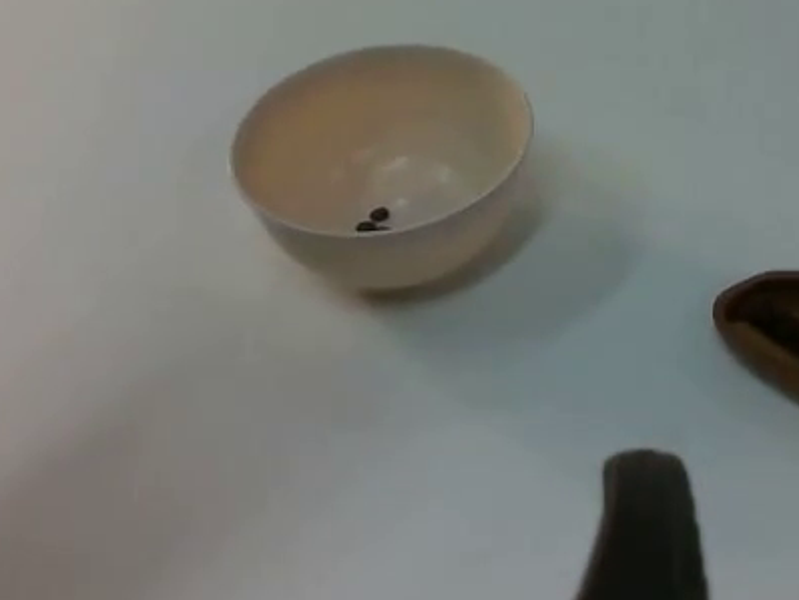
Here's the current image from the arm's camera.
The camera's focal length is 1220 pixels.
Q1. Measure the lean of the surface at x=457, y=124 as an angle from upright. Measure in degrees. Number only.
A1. 19

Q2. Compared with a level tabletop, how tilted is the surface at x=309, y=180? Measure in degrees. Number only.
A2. 56

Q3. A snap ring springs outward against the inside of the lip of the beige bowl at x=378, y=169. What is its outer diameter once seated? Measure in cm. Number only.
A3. 14

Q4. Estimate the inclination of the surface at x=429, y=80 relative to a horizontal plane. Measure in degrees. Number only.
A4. 75

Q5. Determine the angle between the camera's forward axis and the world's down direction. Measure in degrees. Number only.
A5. 45

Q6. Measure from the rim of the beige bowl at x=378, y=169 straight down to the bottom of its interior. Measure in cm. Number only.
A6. 7

